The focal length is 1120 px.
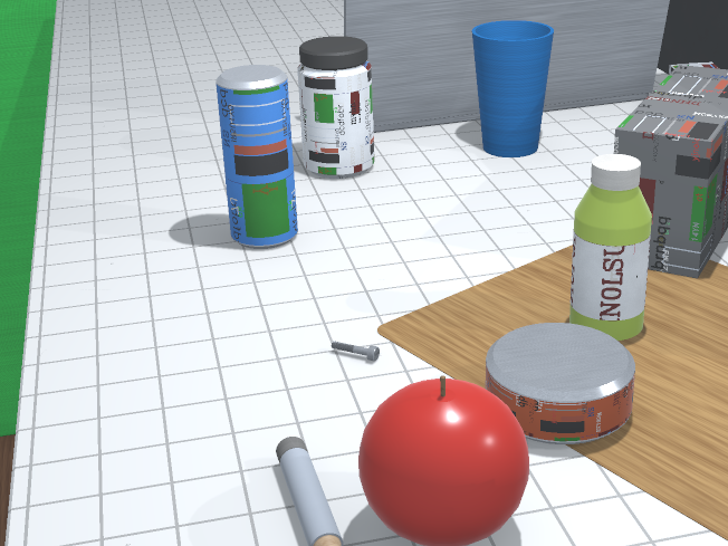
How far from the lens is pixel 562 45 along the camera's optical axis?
43.34 inches

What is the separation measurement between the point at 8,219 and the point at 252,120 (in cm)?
134.2

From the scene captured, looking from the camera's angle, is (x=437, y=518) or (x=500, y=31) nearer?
(x=437, y=518)

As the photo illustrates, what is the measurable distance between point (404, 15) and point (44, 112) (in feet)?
3.648

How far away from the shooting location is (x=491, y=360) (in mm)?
646

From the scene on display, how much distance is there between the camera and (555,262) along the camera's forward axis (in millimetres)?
832

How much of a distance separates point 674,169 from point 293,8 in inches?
36.59

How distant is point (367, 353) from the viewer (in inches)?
28.06

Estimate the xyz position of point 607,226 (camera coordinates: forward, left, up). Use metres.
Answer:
(0.693, -0.151, 0.029)

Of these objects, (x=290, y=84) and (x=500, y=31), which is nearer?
(x=500, y=31)

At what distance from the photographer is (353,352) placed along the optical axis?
0.720 metres

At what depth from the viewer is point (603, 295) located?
2.341 feet

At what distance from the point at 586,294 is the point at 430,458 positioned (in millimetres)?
245

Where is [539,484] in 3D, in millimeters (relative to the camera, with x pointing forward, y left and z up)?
(598, -93, -112)

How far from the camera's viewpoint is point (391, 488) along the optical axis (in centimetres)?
52.2

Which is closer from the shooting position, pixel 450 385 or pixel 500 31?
pixel 450 385

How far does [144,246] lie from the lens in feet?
2.911
